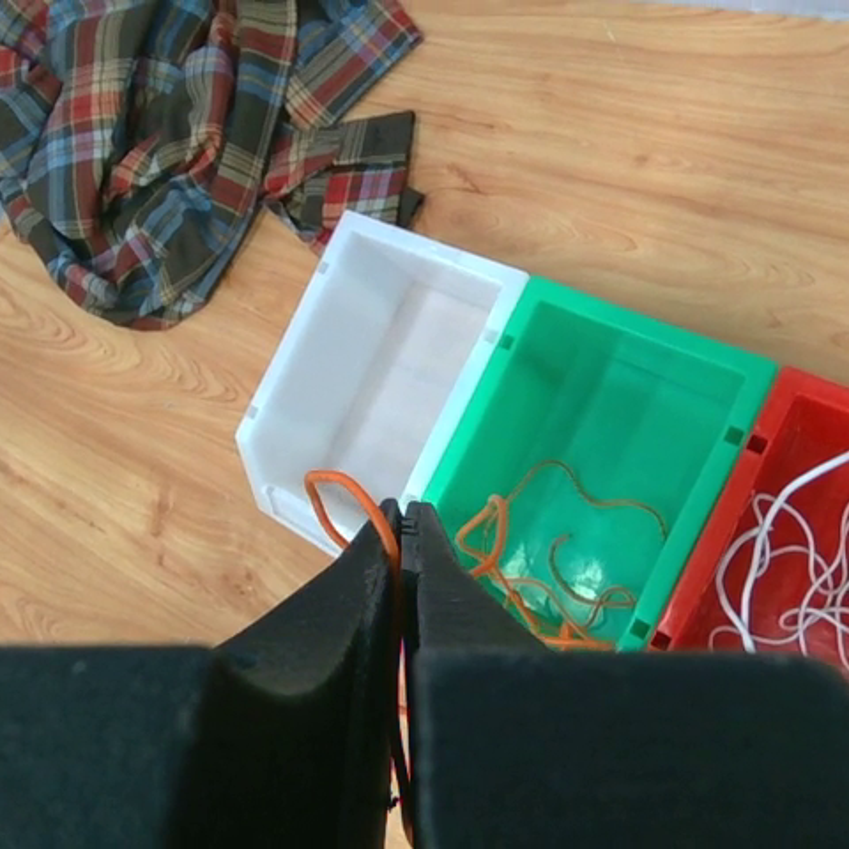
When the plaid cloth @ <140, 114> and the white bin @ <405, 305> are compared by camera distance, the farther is the plaid cloth.
